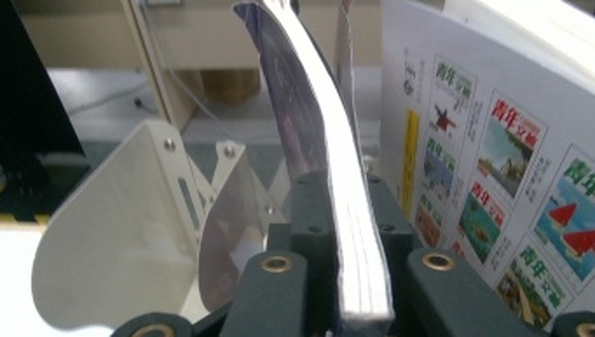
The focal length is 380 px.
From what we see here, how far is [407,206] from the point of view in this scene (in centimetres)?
21.5

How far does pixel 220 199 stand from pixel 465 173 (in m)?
0.144

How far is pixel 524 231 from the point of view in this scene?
12.3 cm

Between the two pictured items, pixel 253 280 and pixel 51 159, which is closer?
pixel 253 280

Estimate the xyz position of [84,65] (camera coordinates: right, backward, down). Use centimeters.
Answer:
(-89.1, -159.4, -43.0)

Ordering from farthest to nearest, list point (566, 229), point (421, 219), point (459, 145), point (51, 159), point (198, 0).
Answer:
point (51, 159), point (198, 0), point (421, 219), point (459, 145), point (566, 229)

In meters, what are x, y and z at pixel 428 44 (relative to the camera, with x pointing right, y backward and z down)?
(0.051, -0.149, -0.048)

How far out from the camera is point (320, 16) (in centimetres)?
135.8

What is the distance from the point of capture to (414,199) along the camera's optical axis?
0.203 meters

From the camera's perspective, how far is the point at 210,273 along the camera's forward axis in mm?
233

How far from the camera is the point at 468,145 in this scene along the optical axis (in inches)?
5.69

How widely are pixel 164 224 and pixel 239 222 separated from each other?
0.081m

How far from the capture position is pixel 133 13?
1413mm

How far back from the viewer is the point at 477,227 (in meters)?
0.151

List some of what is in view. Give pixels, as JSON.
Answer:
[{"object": "upright book", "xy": [327, 142]}]

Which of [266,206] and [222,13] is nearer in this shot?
[266,206]

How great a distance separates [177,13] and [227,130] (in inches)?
21.58

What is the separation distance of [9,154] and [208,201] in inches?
56.88
